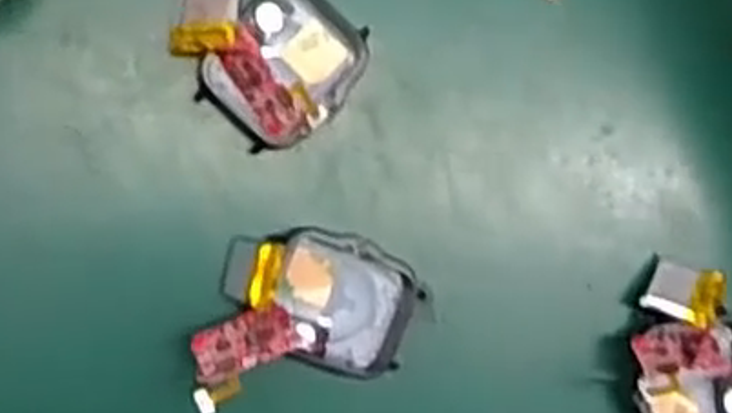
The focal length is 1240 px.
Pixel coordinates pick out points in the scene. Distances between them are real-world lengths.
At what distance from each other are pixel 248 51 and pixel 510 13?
84mm

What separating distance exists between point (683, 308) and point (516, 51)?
0.09m

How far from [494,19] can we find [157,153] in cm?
11.1

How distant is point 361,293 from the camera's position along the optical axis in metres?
0.38

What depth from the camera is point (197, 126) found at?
14.38 inches

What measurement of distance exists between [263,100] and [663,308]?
0.448 feet

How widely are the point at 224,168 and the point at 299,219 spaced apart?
0.089ft

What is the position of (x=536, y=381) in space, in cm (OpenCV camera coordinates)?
(5.3, 5.5, 39.1)

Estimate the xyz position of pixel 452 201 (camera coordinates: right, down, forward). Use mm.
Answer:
(26, -2, 382)

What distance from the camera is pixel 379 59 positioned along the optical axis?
37.8 cm

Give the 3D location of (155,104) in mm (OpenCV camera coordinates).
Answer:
(-62, -30, 362)

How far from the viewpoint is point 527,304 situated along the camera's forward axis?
389 mm

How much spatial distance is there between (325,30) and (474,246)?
8.0 cm

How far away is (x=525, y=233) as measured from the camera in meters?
0.39

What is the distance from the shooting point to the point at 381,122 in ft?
1.24

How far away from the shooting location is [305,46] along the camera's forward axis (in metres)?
0.37

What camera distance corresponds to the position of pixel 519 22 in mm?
385

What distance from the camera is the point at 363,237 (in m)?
0.37
